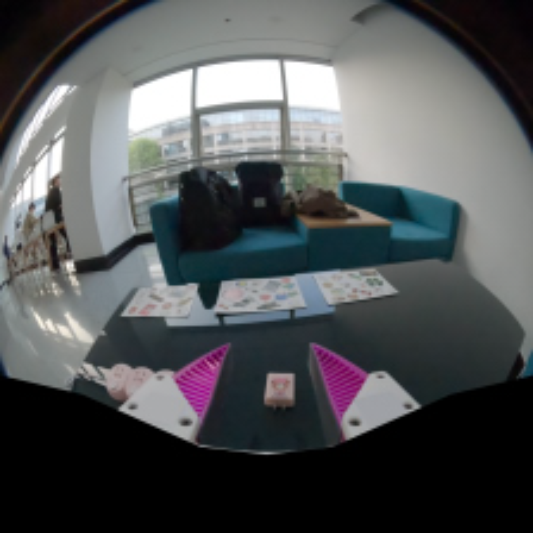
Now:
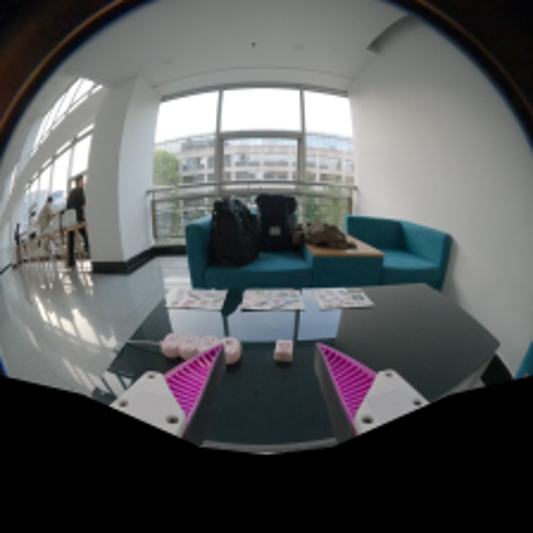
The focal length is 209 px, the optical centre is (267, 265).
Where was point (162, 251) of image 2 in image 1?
[145, 238]
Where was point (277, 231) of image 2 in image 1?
[262, 203]
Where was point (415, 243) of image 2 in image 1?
[419, 212]
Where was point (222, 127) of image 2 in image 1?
[197, 103]
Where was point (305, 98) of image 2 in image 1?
[286, 69]
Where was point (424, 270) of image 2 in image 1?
[434, 241]
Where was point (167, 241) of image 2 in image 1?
[149, 227]
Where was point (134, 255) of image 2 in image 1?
[114, 248]
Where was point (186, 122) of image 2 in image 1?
[160, 103]
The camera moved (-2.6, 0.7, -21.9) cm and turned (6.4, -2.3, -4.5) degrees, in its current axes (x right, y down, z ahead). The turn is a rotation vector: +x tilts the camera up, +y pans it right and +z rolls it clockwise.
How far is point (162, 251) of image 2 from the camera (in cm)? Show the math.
Match in image 1: (145, 238)
Lens distortion: too large to triangulate
Estimated depth ≈ 305.3 cm
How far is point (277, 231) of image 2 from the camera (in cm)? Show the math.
Match in image 1: (262, 203)
Lens distortion: small
With the camera's turn undone = (262, 203) rotated by (-6.4, 2.3, 4.5) degrees = (274, 228)
Parallax in x = 274 − 277 = -3 px, too small to triangulate
Estimated depth ≈ 146.1 cm
